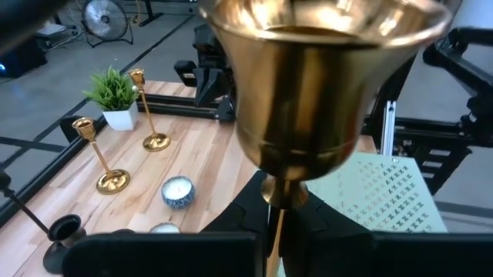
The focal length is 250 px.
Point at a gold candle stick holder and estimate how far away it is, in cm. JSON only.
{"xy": [113, 181], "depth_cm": 55.2}
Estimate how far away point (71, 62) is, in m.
3.381
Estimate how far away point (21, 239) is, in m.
0.456
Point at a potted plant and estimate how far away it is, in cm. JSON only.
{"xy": [112, 93], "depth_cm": 62.4}
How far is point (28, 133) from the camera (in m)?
2.171
